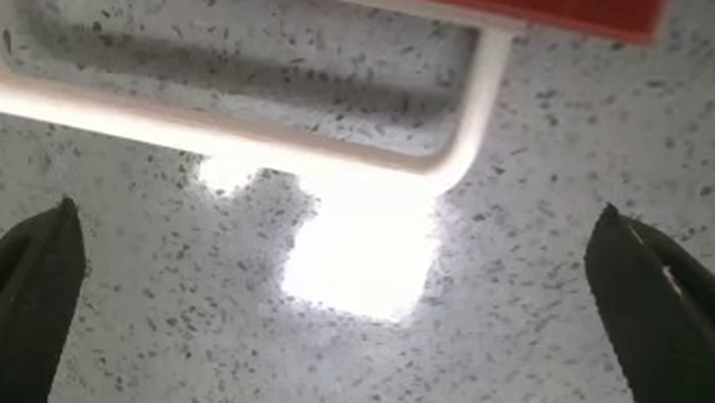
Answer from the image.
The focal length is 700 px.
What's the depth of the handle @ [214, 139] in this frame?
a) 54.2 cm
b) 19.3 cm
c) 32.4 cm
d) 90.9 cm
b) 19.3 cm
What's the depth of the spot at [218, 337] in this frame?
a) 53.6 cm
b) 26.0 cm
b) 26.0 cm
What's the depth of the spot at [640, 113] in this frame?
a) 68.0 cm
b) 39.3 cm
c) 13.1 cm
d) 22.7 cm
d) 22.7 cm
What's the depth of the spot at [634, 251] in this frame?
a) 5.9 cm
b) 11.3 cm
b) 11.3 cm
